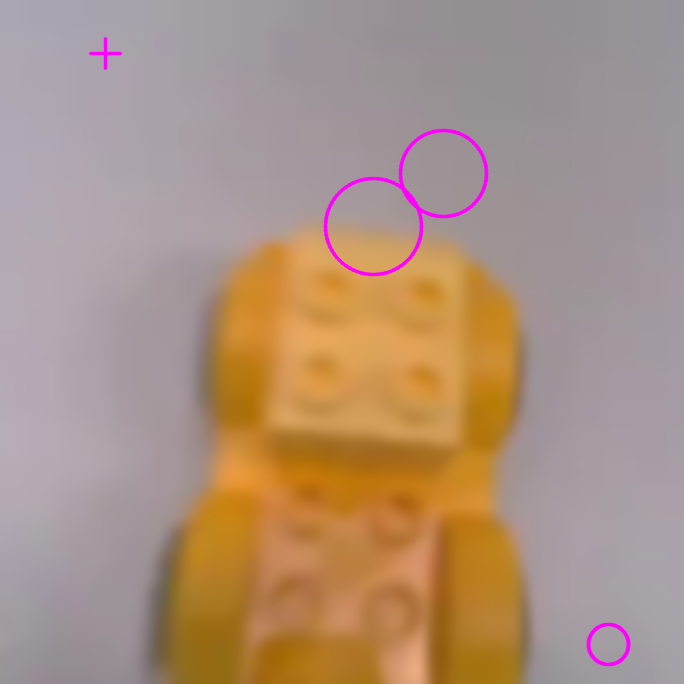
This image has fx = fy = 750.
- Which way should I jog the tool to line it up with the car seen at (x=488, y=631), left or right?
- Right
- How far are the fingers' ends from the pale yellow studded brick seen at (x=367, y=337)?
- 5 centimetres
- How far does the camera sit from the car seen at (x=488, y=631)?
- 12 centimetres
